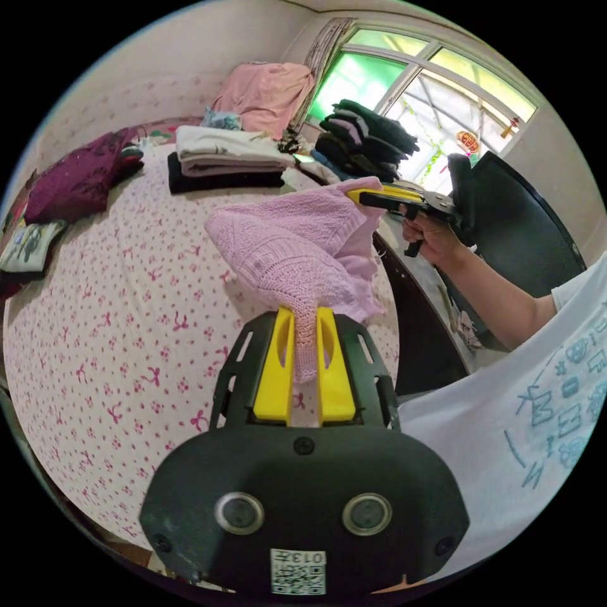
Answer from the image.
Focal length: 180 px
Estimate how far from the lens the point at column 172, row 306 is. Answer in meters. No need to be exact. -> 0.25 m
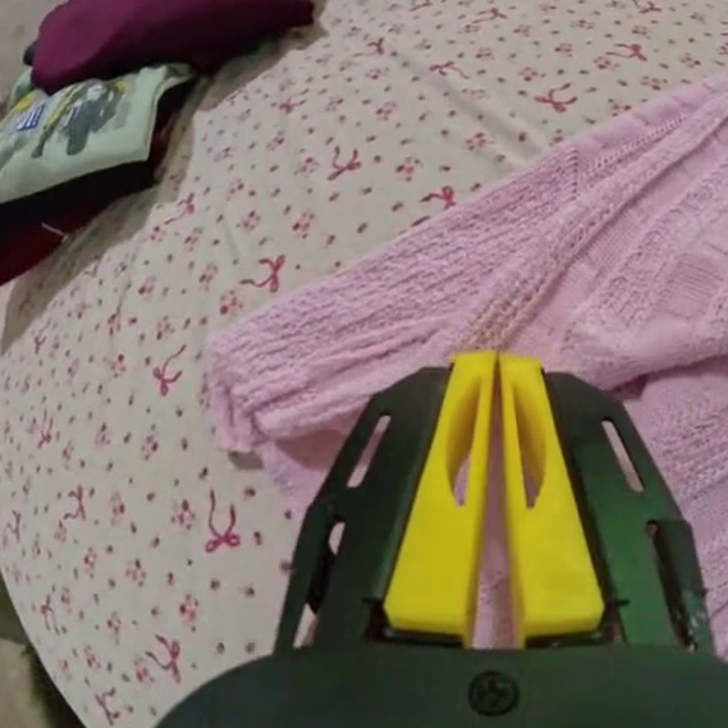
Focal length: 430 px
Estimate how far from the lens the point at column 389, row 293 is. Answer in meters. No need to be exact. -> 0.24 m
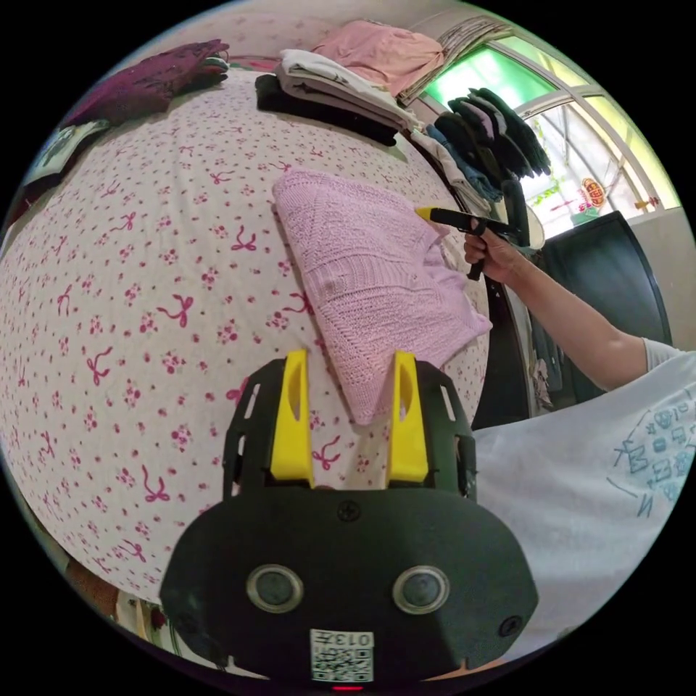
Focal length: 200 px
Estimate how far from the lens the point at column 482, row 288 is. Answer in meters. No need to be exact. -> 0.47 m
